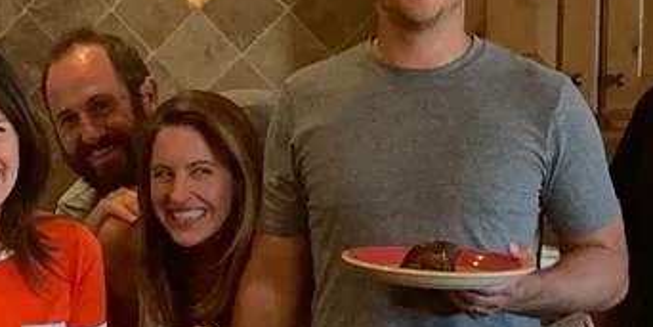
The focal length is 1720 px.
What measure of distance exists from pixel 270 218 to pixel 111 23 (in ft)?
8.17

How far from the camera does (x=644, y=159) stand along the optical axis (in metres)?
3.22

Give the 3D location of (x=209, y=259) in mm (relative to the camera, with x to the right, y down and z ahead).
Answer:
(-209, 170, 3068)

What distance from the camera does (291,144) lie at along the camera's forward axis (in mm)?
2958

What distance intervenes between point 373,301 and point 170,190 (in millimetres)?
411

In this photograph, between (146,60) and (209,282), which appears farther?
(146,60)

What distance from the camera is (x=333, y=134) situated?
114 inches

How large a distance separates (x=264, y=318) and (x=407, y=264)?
44cm

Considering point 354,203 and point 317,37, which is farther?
point 317,37

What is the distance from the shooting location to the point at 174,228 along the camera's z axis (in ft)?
9.85

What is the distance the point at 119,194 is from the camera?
329 centimetres

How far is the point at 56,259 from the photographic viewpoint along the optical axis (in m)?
2.71

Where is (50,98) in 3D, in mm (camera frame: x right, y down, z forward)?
(-565, -133, 3543)

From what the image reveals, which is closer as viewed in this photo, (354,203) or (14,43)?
(354,203)

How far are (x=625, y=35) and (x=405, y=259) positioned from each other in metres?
2.49

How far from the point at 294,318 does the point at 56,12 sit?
254 centimetres

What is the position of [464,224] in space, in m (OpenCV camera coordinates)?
(0.23, 0.10, 2.86)

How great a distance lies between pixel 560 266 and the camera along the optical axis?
2.89 metres

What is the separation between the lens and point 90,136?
345 cm

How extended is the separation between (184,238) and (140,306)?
0.49 feet

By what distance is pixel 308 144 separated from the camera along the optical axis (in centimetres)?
292
